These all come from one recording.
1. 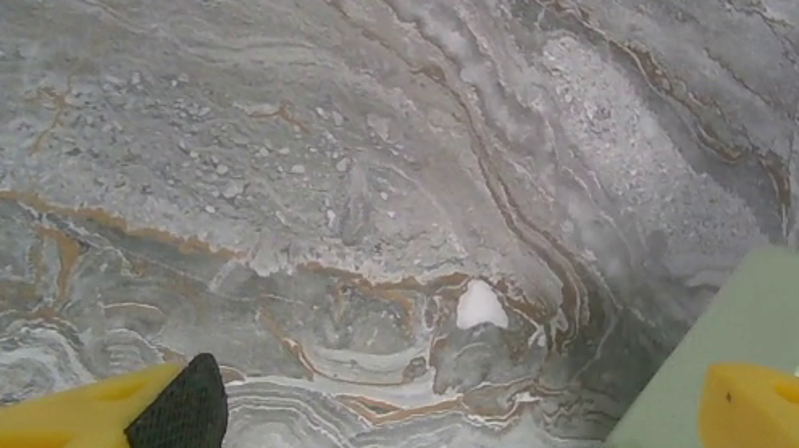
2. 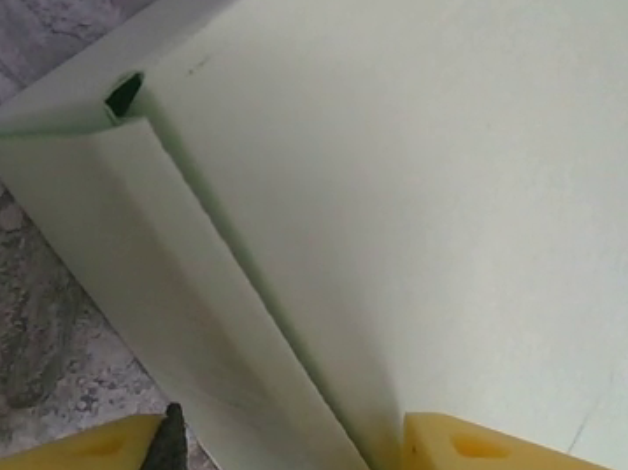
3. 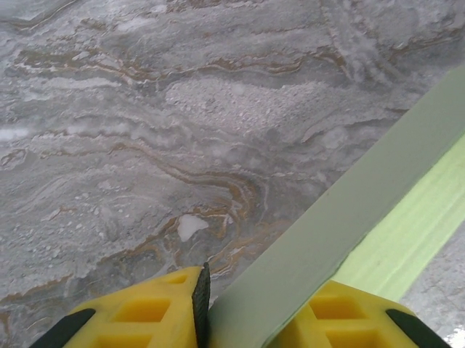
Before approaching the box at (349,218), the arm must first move 34 mm right and 21 mm up.
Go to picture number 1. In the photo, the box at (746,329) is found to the right of the gripper.
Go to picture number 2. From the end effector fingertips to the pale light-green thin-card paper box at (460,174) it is 46 mm.
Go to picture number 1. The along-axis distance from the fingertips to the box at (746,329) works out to 97 mm.
